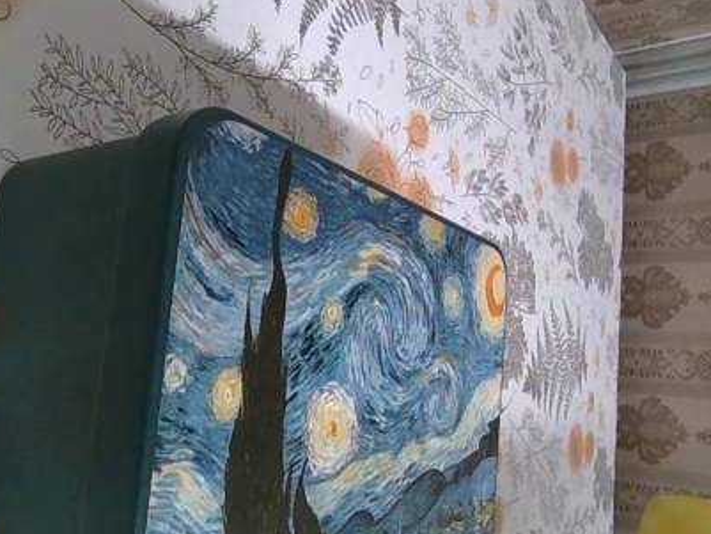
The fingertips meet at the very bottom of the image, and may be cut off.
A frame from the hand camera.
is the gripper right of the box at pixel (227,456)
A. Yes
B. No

A. Yes

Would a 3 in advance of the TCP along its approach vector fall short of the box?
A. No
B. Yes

A. No

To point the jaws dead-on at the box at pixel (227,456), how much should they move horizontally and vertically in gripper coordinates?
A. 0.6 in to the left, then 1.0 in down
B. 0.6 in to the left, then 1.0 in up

A. 0.6 in to the left, then 1.0 in down

